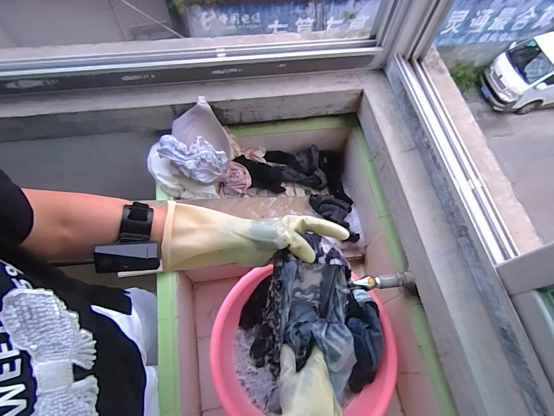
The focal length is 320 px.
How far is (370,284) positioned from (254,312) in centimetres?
30.0

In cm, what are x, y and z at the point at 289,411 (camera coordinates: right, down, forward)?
(1.6, 26.0, 41.0)

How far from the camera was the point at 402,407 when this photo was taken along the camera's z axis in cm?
77.0

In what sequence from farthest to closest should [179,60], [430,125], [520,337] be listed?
[179,60], [430,125], [520,337]

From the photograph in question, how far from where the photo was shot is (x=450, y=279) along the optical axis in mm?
578

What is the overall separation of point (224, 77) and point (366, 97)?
1.131 feet

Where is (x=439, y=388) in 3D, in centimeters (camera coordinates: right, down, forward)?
(30.6, 34.0, 60.5)

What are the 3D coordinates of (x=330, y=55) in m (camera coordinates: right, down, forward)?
(0.129, -0.366, 0.772)

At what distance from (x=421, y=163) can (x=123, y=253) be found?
23.55 inches

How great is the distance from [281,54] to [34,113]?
0.573 m

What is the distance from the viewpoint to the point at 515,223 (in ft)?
2.056

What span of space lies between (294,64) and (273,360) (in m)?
0.644

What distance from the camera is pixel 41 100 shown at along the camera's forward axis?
723mm

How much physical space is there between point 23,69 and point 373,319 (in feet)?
3.077

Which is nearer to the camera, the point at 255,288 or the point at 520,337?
the point at 520,337

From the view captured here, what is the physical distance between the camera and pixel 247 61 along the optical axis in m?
0.736

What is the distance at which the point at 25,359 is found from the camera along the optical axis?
23.2 centimetres

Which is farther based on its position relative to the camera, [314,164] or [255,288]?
[314,164]

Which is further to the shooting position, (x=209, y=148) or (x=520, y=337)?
(x=209, y=148)

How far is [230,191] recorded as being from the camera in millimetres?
816

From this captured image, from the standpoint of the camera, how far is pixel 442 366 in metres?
0.600

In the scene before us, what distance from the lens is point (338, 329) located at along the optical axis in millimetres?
527

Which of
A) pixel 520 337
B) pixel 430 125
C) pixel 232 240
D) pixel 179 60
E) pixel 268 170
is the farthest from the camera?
pixel 268 170
